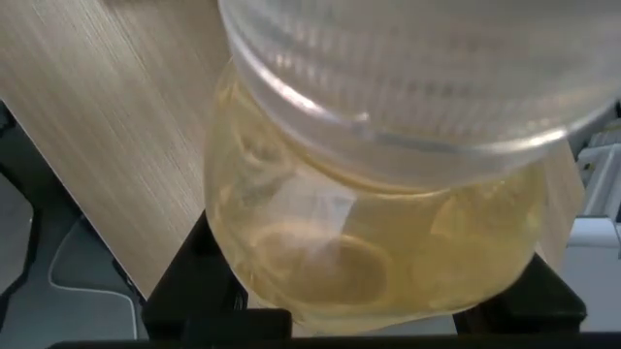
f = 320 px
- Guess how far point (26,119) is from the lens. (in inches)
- Roughly 11.2 inches
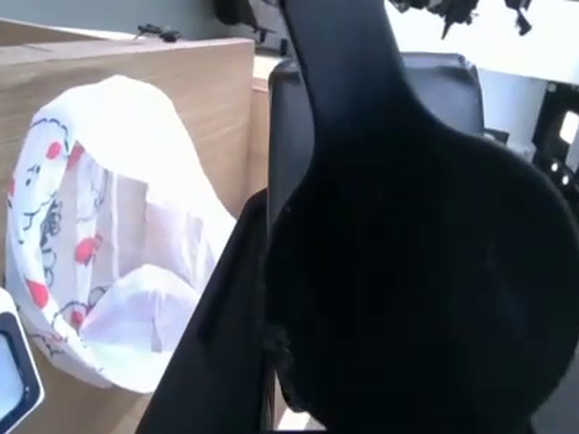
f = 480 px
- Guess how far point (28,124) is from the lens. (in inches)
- Roughly 14.0 inches
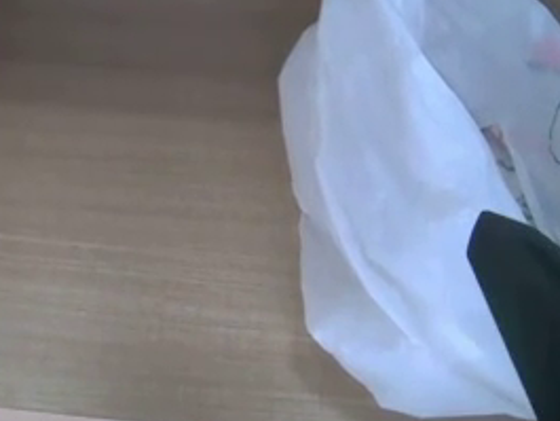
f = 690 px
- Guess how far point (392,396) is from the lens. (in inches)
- Roughly 15.9 inches
